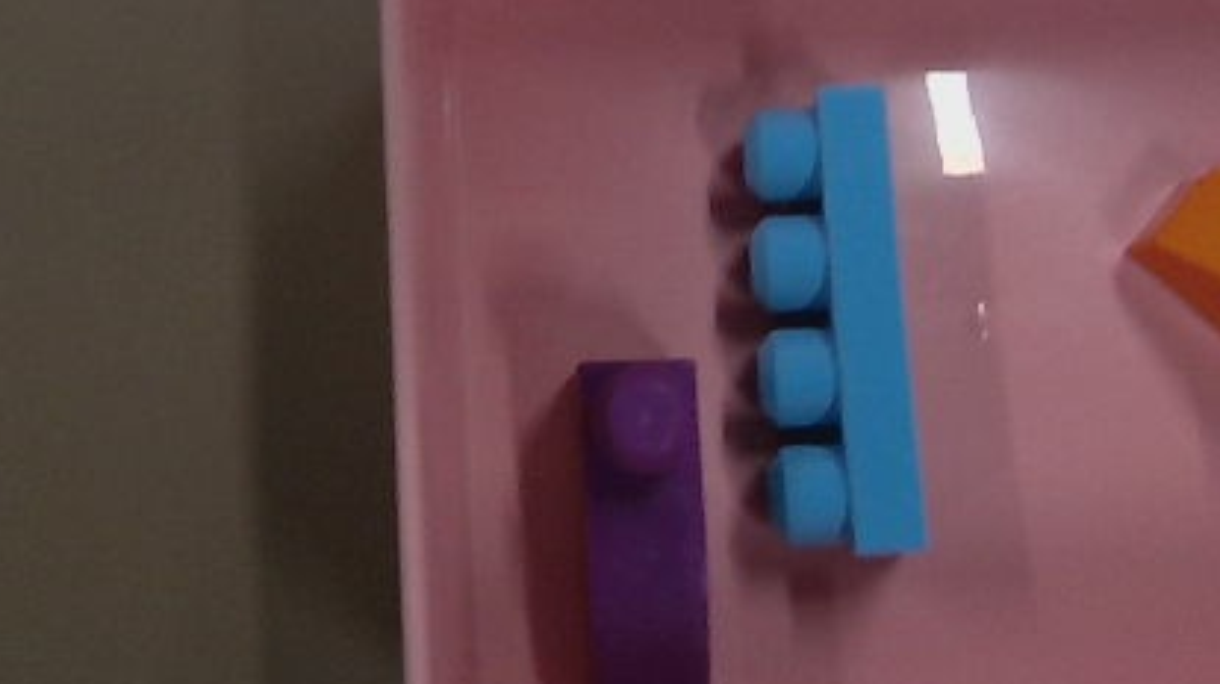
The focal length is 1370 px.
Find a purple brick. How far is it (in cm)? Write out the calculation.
Location: (649, 620)
Endpoints: (586, 549), (707, 544)
Span in the image = √((707 - 586)² + (549 - 544)²) = 121 px
True span ≈ 3.0 cm
Depth = focal length · true span / span in the image = 1370 · 3.0 / 121 = 34.0 cm
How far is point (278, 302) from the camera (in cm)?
39.0
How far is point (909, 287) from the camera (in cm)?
40.3
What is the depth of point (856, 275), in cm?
36.8
